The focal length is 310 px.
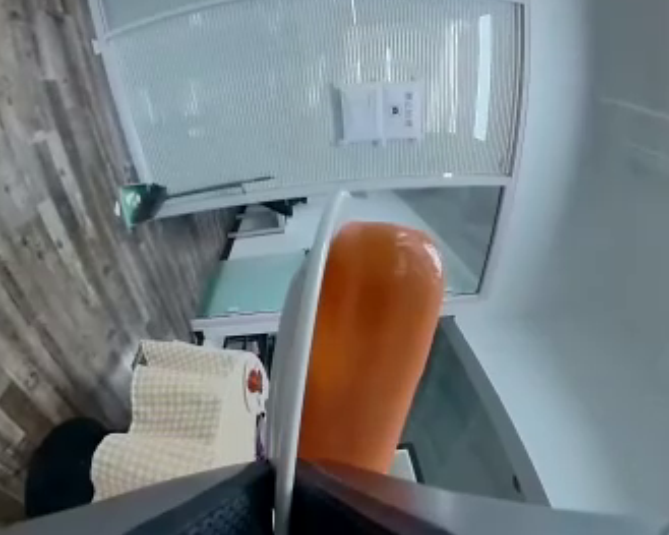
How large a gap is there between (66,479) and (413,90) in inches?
83.91

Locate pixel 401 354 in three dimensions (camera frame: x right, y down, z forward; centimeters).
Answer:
(2.4, 3.0, 10.4)

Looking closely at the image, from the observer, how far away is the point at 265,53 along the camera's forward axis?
131.8 cm

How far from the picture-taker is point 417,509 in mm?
61

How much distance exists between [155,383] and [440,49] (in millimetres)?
1837

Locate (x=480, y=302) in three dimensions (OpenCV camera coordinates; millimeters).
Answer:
(1073, 232, 2185)

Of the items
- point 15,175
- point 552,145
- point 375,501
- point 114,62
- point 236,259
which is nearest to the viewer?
point 375,501

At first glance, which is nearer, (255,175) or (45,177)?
(45,177)

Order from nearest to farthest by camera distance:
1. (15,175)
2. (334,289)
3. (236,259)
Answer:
(334,289) < (15,175) < (236,259)

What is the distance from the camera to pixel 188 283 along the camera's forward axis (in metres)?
2.054

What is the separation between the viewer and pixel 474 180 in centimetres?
176.6

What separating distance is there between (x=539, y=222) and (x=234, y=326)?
220.1 cm

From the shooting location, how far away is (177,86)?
1312 mm

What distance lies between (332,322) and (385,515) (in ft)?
0.195

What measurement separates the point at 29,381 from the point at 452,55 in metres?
2.216

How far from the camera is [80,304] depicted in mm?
913

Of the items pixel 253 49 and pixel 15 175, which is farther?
pixel 253 49

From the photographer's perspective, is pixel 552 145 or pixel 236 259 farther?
pixel 236 259

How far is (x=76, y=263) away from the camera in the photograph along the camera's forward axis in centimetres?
92.4

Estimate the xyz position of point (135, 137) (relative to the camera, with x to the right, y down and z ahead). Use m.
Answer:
(-1.018, -0.725, 1.378)

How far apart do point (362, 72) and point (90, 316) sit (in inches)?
64.97

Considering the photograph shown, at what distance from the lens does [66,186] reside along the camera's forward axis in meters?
0.902

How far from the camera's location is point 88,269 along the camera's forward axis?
0.994 m
